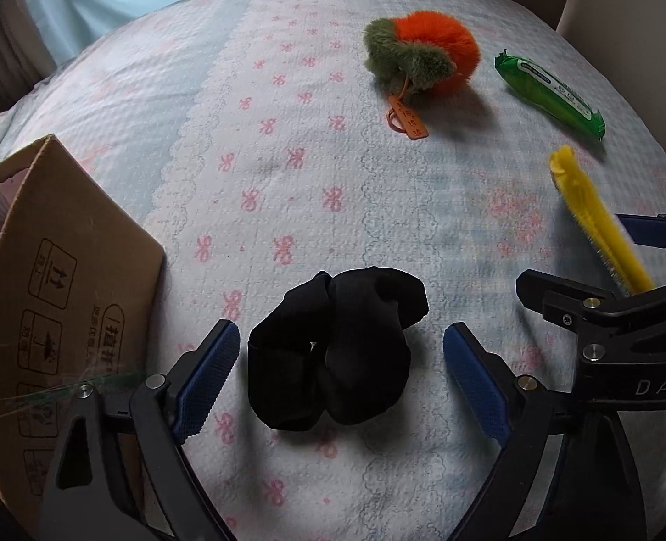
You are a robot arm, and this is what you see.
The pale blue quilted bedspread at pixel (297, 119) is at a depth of 174 mm.
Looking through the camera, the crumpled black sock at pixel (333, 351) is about 86 mm away.
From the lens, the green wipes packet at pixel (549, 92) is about 145 mm away.
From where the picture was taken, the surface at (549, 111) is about 161 mm away.
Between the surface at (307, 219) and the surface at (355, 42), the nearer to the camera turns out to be the surface at (307, 219).
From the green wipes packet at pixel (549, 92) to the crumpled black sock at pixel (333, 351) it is 252 mm.
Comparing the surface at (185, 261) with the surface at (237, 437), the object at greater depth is the surface at (185, 261).
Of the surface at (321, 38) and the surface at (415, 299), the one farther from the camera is the surface at (321, 38).
